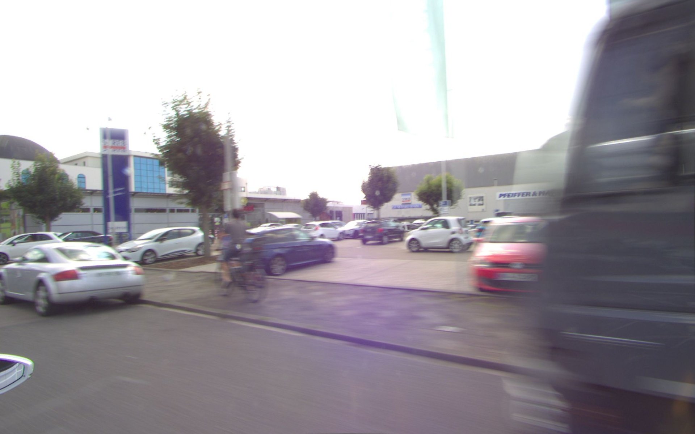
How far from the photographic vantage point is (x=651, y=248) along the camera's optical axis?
1454 millimetres

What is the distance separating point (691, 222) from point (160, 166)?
1603 cm

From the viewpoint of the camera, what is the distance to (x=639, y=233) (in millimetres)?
1468

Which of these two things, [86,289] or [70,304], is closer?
[86,289]

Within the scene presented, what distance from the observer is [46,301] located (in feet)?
21.5

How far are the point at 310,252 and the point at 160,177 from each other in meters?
8.00

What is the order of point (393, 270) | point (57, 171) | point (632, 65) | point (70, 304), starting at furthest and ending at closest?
point (57, 171) > point (393, 270) > point (70, 304) > point (632, 65)

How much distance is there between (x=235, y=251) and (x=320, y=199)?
4379 centimetres

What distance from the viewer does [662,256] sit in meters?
1.44

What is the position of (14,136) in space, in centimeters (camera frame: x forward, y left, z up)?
(6086, 5711, 1439)

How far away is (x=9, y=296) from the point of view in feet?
25.9

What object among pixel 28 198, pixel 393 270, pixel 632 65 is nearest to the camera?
pixel 632 65

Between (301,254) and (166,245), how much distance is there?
7.95m

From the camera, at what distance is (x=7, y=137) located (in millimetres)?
59402

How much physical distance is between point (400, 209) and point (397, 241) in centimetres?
4604

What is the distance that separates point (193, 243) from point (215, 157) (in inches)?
179

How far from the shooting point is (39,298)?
6.83 metres

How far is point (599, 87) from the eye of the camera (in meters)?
1.61

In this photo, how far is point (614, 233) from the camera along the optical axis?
153 centimetres

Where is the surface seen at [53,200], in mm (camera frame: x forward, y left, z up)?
(24436, 20239, 1518)

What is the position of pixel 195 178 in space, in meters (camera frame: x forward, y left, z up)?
(14.36, 6.17, 1.77)

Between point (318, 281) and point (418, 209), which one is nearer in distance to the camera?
point (318, 281)

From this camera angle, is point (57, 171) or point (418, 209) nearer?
point (57, 171)
